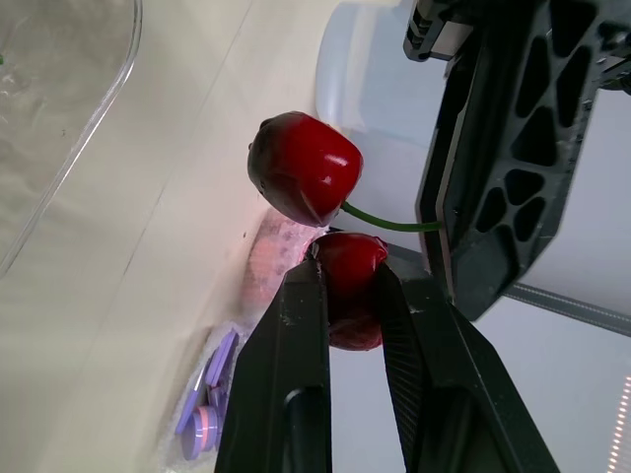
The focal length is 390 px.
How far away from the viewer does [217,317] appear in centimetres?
42.8

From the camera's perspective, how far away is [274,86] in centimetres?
38.5

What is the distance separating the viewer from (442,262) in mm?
99

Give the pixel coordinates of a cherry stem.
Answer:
[380,222]

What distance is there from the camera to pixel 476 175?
88 millimetres

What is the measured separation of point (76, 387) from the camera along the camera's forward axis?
26.1 cm

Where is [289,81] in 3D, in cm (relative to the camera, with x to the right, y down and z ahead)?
(-2.8, -16.7, 41.4)

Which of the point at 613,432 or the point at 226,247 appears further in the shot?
the point at 613,432

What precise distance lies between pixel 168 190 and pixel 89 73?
0.335 ft

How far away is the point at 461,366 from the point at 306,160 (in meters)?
0.057

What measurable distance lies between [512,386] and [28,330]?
247 mm

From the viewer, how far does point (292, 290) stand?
2.96 inches

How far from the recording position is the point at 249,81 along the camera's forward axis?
1.123 feet

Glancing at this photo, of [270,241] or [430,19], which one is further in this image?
[270,241]

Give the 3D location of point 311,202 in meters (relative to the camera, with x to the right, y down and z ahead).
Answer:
(-0.001, -0.009, 0.098)

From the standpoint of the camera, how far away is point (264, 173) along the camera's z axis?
9.7 centimetres

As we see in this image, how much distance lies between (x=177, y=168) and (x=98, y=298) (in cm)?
10.6

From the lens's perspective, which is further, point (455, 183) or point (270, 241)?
point (270, 241)
